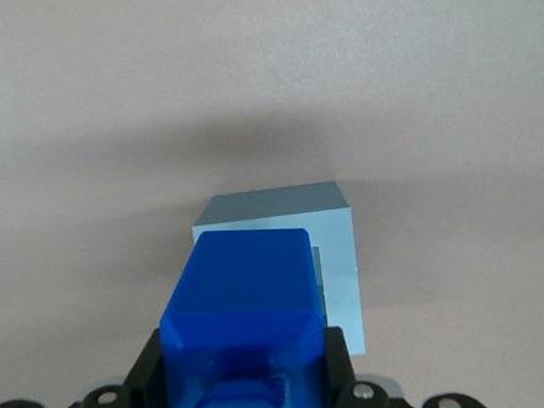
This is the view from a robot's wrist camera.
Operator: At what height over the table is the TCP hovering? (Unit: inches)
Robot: The drop is 7.7 inches.
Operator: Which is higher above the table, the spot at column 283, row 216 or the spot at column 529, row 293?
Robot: The spot at column 283, row 216 is higher.
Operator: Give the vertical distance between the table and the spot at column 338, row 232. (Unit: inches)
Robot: It's 3.1 inches up.
